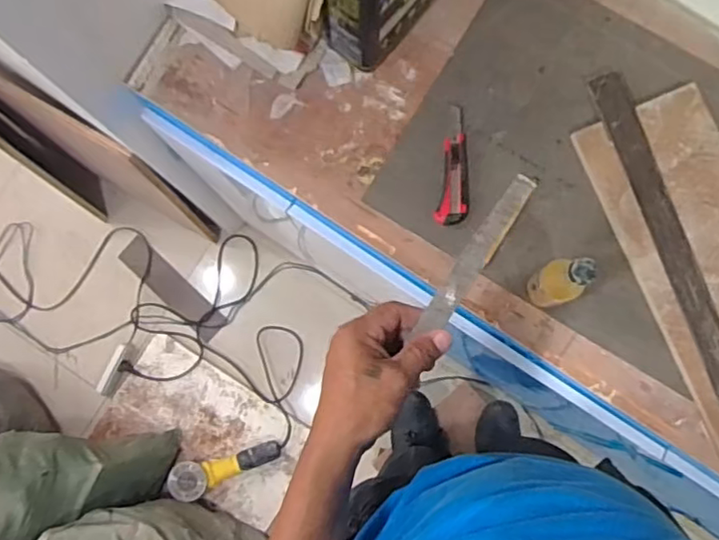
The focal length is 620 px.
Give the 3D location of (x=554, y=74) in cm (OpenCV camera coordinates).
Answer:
(29.8, -29.2, 98.6)

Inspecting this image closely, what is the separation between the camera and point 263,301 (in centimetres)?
177.7

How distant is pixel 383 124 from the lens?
0.987 metres

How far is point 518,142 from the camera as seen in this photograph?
0.973m

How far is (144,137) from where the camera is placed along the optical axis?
45.88 inches

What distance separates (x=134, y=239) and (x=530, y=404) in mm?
1196

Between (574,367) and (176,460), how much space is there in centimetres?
117.8

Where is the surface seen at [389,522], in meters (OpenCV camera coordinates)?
(0.026, 0.224, 0.527)

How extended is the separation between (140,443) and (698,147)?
1.370 meters

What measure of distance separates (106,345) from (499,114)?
52.67 inches

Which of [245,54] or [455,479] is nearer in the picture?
[455,479]

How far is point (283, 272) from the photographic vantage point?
1786 millimetres

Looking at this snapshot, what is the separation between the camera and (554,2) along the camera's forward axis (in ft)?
3.301

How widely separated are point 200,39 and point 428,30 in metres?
0.353

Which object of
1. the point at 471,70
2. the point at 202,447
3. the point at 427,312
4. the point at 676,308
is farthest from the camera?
the point at 202,447

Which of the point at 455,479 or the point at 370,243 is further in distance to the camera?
the point at 370,243

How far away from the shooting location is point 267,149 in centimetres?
99.5

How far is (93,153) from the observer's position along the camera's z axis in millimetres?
1690

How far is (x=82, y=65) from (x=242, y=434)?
41.44 inches

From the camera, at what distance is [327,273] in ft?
5.898

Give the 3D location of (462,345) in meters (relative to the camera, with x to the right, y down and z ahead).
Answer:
(0.271, 0.202, 1.617)

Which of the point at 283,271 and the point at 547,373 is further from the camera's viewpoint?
the point at 283,271

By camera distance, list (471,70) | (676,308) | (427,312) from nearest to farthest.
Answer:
(427,312) → (676,308) → (471,70)
